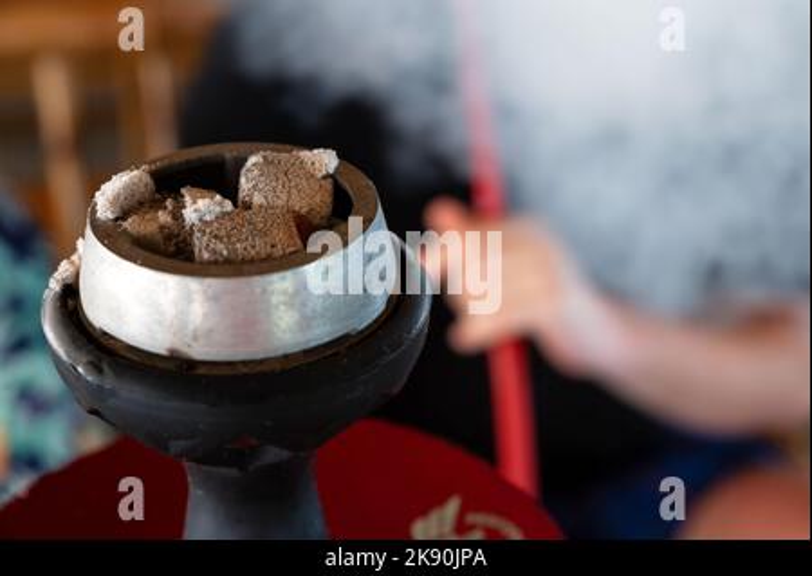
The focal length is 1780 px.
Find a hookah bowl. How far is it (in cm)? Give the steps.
Position in the image: (233, 353)
Edge pixels: (53, 288), (374, 407)
Span in pixels = sqrt((374 - 53)^2 + (407 - 288)^2) = 342 px
Real span ≈ 7.3 cm
Distance = focal length * real span / span in pixels = 1780 * 7.3 / 342 = 38.0 cm
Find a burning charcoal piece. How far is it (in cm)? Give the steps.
Position in the image: (246, 235)
Edge pixels: (192, 242), (296, 230)
Span in pixels = sqrt((296 - 192)^2 + (242 - 230)^2) = 105 px
Real span ≈ 2.2 cm
Distance = focal length * real span / span in pixels = 1780 * 2.2 / 105 = 37.3 cm
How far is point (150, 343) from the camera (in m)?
0.38
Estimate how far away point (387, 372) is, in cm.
39.0
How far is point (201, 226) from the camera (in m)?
0.38
